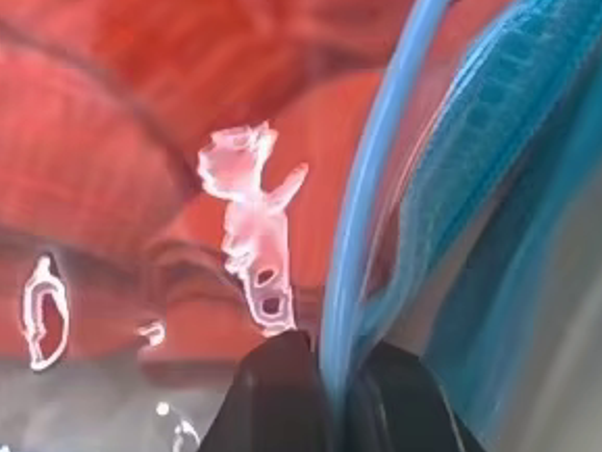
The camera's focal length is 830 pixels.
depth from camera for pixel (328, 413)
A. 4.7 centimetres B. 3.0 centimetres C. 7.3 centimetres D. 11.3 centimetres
C

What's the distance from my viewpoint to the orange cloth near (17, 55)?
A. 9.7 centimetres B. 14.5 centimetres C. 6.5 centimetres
B

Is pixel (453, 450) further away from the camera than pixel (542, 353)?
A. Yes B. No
B

